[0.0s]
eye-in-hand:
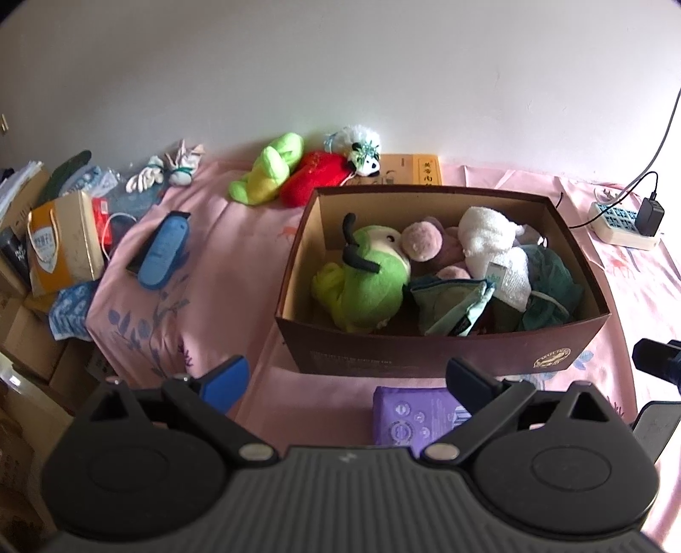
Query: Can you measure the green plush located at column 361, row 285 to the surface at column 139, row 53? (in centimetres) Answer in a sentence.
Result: A straight line from the green plush located at column 361, row 285 to the surface at column 139, row 53 would be 77.6 cm long.
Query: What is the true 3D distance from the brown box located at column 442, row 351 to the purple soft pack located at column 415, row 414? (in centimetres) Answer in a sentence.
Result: The distance separating the brown box located at column 442, row 351 and the purple soft pack located at column 415, row 414 is roughly 5.9 cm.
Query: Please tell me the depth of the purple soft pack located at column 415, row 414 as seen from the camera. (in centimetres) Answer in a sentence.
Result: The purple soft pack located at column 415, row 414 is at a depth of 24.1 cm.
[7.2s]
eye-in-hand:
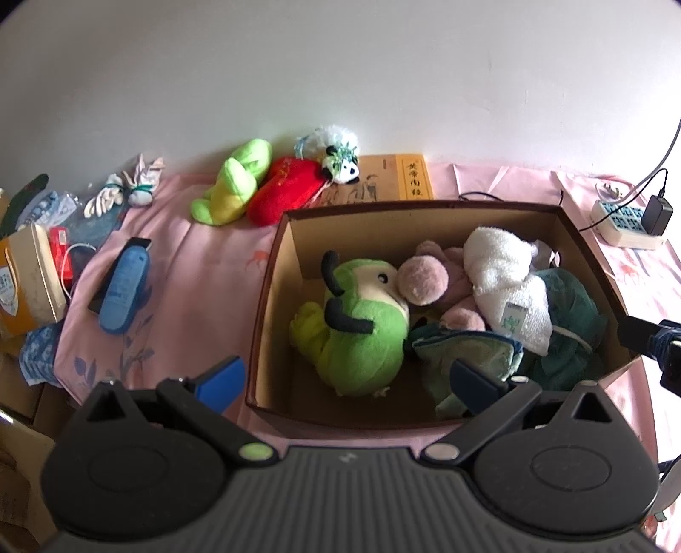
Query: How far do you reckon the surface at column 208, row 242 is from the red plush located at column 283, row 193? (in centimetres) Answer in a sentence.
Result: The 3D distance between the surface at column 208, row 242 and the red plush located at column 283, row 193 comes to 14.7 cm.
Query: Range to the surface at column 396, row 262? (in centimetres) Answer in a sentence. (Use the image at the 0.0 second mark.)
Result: Along the camera's viewing axis, the surface at column 396, row 262 is 30.5 cm out.
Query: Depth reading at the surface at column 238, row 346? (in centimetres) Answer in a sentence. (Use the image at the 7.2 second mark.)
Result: As far as I can tell, the surface at column 238, row 346 is 35.5 cm from the camera.
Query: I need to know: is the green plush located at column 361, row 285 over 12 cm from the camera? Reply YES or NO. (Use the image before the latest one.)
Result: YES
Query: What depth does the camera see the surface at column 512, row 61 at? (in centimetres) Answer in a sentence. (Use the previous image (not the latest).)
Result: The distance between the lens and the surface at column 512, row 61 is 44.0 cm.
